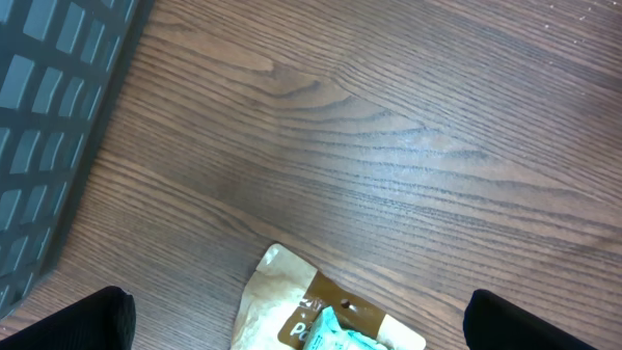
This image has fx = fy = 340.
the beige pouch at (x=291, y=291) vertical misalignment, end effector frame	down: 12 centimeters
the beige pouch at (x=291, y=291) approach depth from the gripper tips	13 centimeters
